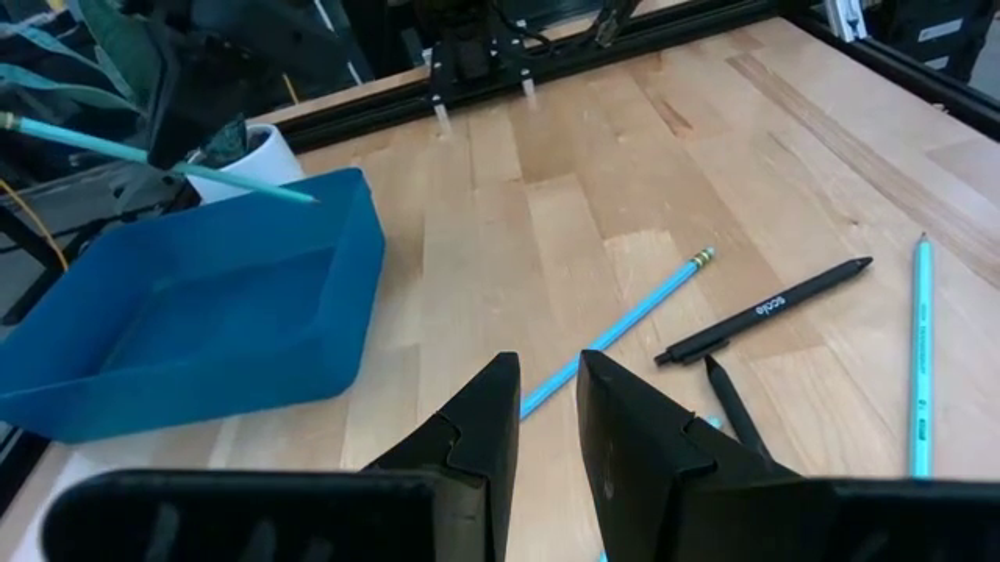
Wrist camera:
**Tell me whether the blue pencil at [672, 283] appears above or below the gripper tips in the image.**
above

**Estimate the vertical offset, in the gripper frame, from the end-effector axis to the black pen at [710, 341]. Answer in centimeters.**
7.1 centimeters down

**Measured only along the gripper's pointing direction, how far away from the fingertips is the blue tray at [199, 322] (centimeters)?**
roughly 29.3 centimeters

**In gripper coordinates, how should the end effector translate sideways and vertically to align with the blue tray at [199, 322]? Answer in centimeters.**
27.1 centimeters to the left, 11.9 centimeters down

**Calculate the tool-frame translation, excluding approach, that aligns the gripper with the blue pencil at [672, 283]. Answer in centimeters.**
9.7 centimeters to the right, 5.4 centimeters down

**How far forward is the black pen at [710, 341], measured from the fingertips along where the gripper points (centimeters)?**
roughly 16.1 centimeters

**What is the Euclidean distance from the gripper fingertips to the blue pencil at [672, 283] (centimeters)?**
roughly 23.9 centimeters

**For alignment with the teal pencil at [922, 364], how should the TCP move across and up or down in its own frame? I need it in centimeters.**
19.7 centimeters to the right, 6.6 centimeters down

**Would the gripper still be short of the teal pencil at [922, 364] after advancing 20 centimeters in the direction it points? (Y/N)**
N

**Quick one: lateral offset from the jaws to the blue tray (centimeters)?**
27.1 centimeters to the left

